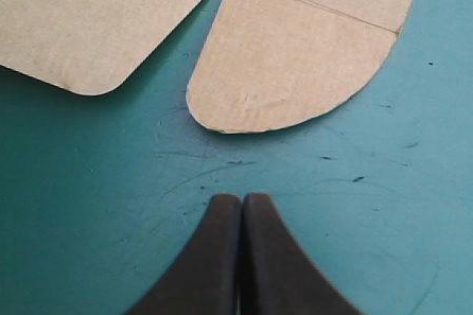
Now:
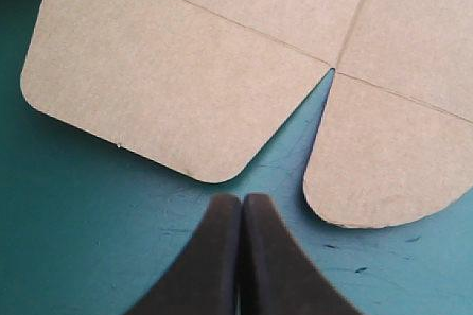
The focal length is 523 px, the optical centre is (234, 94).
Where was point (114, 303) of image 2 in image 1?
[110, 228]
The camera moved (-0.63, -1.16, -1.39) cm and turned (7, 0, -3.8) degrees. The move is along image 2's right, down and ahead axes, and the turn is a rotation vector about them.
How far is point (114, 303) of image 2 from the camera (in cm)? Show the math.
Match in image 1: (110, 228)
Lens distortion: small
Without the rotation = (110, 228) rotated by (-7, 0, 3.8) degrees = (94, 290)
Disparity in x = 94 − 114 = -20 px
Pixels from centre = 94 − 234 = -140 px
Depth = (focal length × move right − pixels from centre × move ahead) / disparity = (523 × (-0.63) − (-140) × (-1.39)) / (-20) = (-329.49 − 194.6) / (-20) = -524.09 / (-20) = 26.2 cm
